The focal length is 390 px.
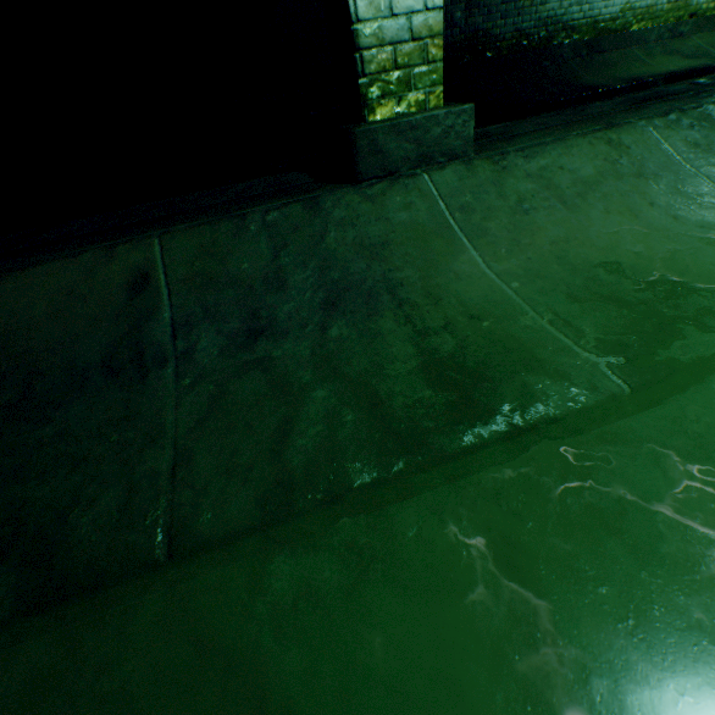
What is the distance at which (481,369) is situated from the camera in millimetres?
1207

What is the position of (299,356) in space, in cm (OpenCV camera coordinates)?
(-20, 0, 134)

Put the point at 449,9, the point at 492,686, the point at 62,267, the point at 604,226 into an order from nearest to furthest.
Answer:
the point at 492,686
the point at 62,267
the point at 604,226
the point at 449,9

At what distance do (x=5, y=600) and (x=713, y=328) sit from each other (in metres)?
2.00

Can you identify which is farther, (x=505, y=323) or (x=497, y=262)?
(x=497, y=262)

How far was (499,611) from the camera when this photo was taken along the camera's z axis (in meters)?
0.81

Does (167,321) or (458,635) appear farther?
(167,321)

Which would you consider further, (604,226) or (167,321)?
(604,226)

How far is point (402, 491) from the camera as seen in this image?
1014 millimetres

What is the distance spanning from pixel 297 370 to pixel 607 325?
103 centimetres

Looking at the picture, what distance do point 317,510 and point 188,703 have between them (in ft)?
1.40

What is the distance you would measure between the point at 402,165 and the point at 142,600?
1946mm

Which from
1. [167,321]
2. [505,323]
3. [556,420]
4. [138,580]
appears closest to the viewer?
[138,580]

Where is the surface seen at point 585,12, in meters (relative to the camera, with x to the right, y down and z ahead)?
(3.75, -5.69, 6.44)

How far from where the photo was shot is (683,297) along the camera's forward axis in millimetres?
1346

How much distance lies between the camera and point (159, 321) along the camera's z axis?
4.88ft

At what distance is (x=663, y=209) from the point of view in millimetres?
1756

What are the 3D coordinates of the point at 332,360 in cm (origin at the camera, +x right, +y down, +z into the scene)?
(-8, 1, 131)

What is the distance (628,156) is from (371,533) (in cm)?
217

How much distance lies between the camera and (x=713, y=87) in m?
2.56

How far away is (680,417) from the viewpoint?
1.12 m

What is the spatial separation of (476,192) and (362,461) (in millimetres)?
1428

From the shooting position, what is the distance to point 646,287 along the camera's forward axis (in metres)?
1.42
